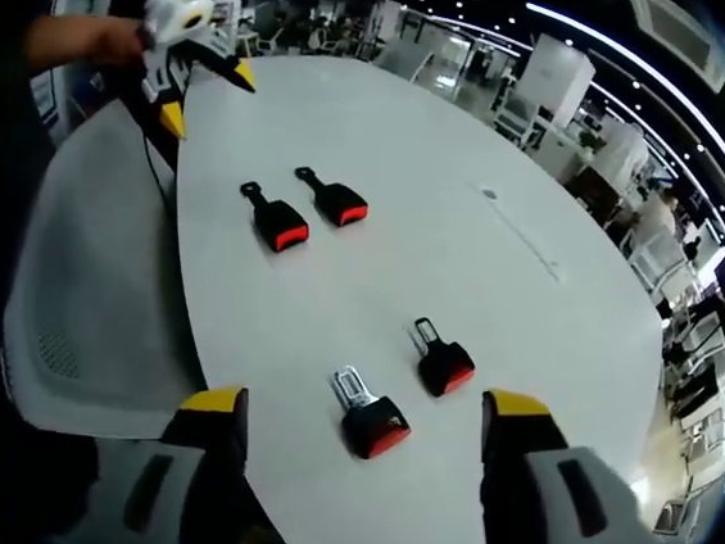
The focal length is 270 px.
(1) what is distance between pixel <554, 280> and pixel <533, 284>
A. 4.9 centimeters
B. 2.9 centimeters
C. 8.4 centimeters
Solution: C
(2) From the camera, how far is pixel <447, 309>?
A. 16.3 centimeters
B. 23.2 centimeters
C. 33.0 centimeters
D. 11.5 centimeters
Solution: C
(3) Measure pixel <447, 309> to pixel <507, 406>, straight line.
A. 7.5 centimeters
B. 25.6 centimeters
C. 13.9 centimeters
D. 47.5 centimeters
Solution: B
(4) Measure pixel <463, 371> to pixel <315, 110>, straight line.
A. 71.0 centimeters
B. 40.8 centimeters
Solution: A
